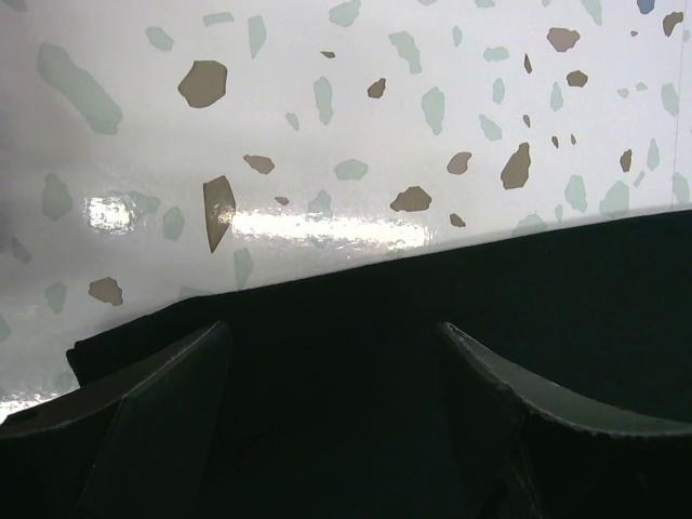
point (63, 24) depth value - 133 mm.
point (307, 178) depth value - 162 mm.
point (467, 223) depth value - 188 mm.
point (382, 193) depth value - 173 mm.
point (120, 353) depth value - 141 mm.
point (660, 220) depth value - 230 mm.
